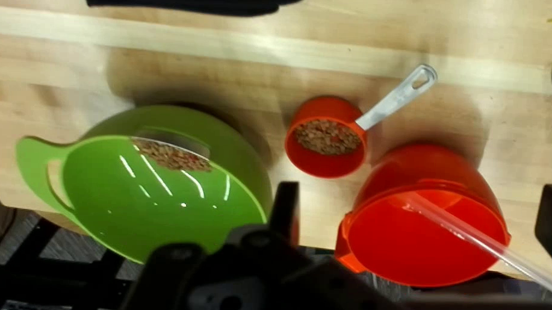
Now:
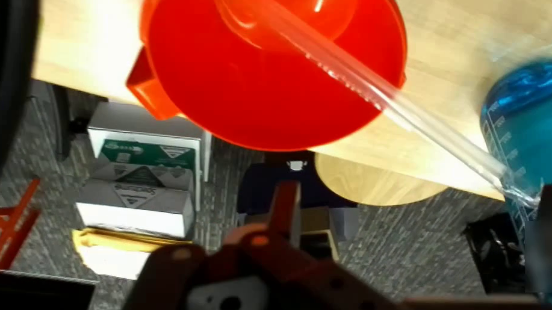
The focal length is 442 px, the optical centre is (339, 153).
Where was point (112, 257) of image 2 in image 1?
out of view
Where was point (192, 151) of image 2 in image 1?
hidden
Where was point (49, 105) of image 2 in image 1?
hidden
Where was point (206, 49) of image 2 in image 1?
[378, 224]
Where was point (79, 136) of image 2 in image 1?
hidden
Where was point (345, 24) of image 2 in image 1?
hidden
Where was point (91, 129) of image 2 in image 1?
hidden
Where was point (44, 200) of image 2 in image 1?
hidden
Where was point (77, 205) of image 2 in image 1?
hidden
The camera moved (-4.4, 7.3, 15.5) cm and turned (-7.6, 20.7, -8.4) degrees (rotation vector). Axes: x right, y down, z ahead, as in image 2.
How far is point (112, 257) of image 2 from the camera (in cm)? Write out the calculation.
In image 1: out of view, so can't triangulate
Estimated depth ≈ 162.8 cm
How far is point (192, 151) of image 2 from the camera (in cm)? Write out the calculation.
In image 1: hidden, so can't triangulate
Estimated depth ≈ 170.2 cm
